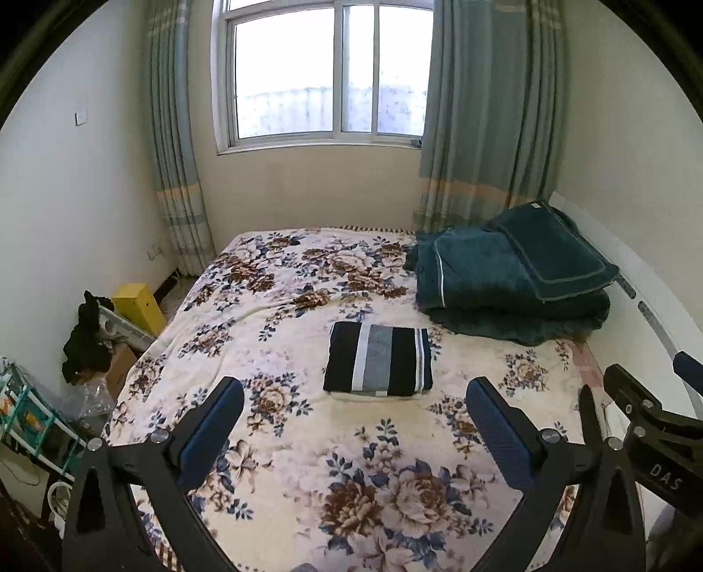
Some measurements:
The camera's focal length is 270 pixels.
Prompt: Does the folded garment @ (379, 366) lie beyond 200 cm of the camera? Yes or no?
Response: no

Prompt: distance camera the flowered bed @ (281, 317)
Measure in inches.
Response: about 36.0 in

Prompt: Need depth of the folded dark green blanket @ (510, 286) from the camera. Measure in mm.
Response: about 741 mm

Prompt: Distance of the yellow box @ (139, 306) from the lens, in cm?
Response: about 115.0 cm

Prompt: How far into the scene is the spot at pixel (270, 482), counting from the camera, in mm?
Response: about 485 mm

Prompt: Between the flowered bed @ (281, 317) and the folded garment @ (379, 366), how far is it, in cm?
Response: about 38.7 cm

